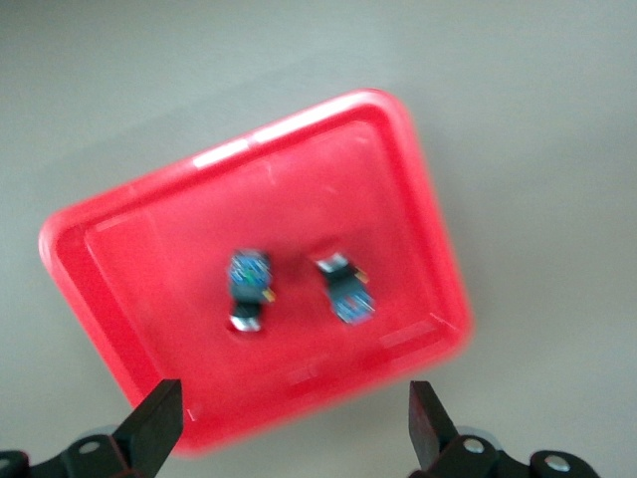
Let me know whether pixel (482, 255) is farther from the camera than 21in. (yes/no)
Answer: no
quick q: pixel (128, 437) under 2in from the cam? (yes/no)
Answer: no
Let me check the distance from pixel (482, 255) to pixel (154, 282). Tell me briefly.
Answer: 13.1in
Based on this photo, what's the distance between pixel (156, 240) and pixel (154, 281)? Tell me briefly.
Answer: Best guess: 1.7in.
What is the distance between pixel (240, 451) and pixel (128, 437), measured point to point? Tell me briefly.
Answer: The distance is about 14.9in.
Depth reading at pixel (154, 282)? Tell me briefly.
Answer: Its depth is about 15.0in.
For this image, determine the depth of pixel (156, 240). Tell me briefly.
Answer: The depth is 14.6in.
